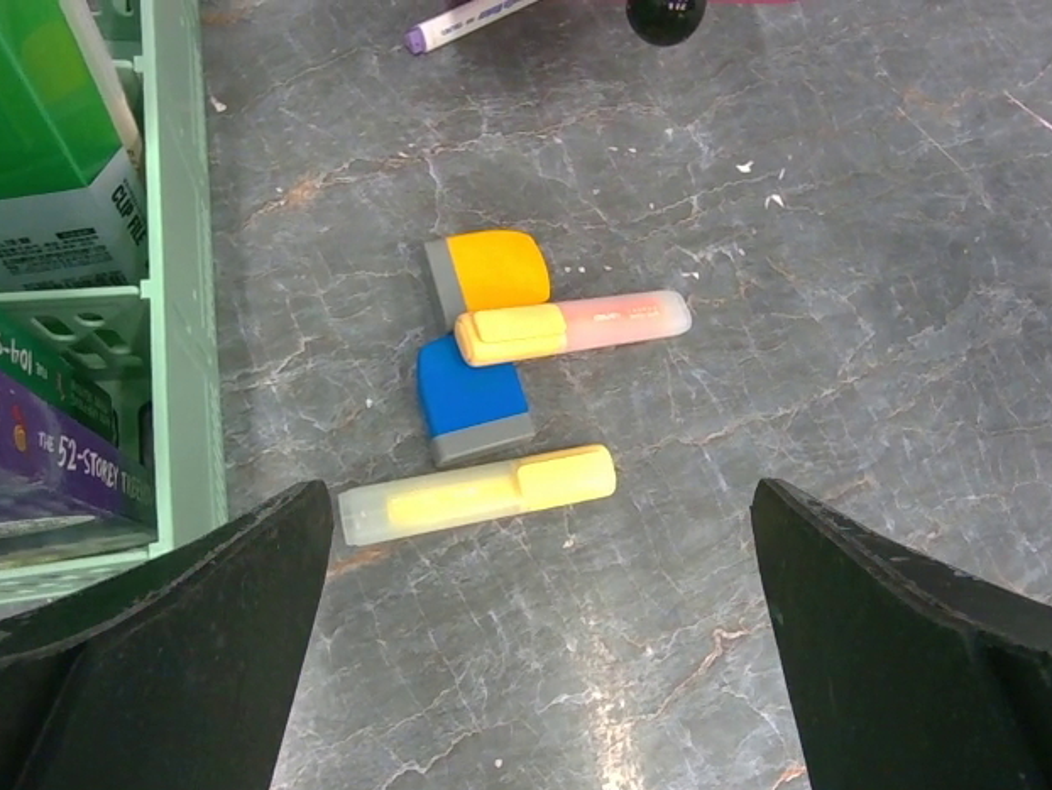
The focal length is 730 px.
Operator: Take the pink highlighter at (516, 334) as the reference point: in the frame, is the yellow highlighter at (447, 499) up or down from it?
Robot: Down.
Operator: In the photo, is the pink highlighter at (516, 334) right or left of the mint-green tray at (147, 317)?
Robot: Right.
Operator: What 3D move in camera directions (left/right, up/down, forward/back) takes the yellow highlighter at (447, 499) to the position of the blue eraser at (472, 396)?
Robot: 10 mm right; 43 mm up; 5 mm forward.
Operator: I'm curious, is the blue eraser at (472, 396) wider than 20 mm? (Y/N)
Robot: Y.
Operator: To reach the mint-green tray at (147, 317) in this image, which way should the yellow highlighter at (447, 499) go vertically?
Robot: Up.
